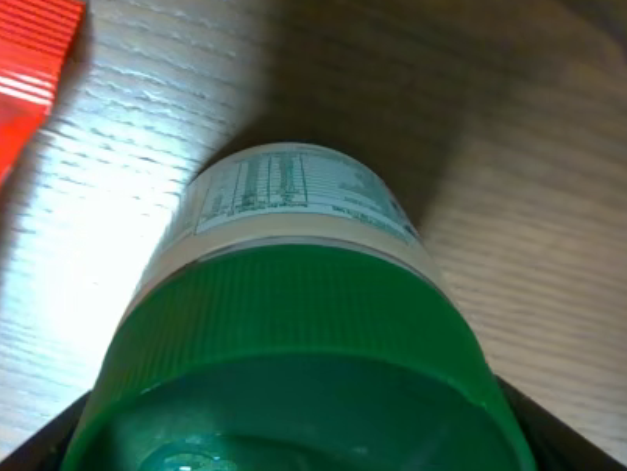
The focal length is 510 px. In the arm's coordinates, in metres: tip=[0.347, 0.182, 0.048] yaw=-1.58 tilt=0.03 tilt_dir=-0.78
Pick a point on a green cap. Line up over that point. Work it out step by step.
Green cap: at (301, 418)
Where the gripper would land: (277, 283)
Gap right in the picture ≈ 0.002 m
Gap up in the picture ≈ 0.029 m (measured parallel to the ground, though from here the point appears below the landing spot)
Picture right, in the arm's axes = (cos(yaw), sin(yaw)) = (cos(-1.58), sin(-1.58)) = (-0.009, -1.000)
Picture up, in the arm's axes = (-sin(yaw), cos(yaw)) = (1.000, -0.009)
Move = gap right * picture right + gap up * picture up = 0.002 * (-0.009, -1.000) + 0.029 * (1.000, -0.009) = (0.029, -0.002) m
Target = tip + move = (0.347, 0.182) + (0.029, -0.002) = (0.376, 0.180) m
Distance to move = sqrt(0.029^2 + (-0.002)^2) = 0.029 m
Lined up before moving (within 0.02 m)? 0.029 >= 0.02, so no
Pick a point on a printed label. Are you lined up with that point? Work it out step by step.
Printed label: at (286, 198)
Where the gripper would land: (277, 283)
Gap right in the picture ≈ 0.001 m
Gap up in the picture ≈ 0.042 m
Picture right, in the arm's axes = (cos(yaw), sin(yaw)) = (cos(-1.58), sin(-1.58)) = (-0.009, -1.000)
Picture up, in the arm's axes = (-sin(yaw), cos(yaw)) = (1.000, -0.009)
Move = gap right * picture right + gap up * picture up = 0.001 * (-0.009, -1.000) + 0.042 * (1.000, -0.009) = (0.042, -0.001) m
Target = tip + move = (0.347, 0.182) + (0.042, -0.001) = (0.389, 0.181) m
Distance to move = sqrt(0.042^2 + (-0.001)^2) = 0.042 m
Lined up (within 0.02 m)? 0.042 >= 0.02, so no
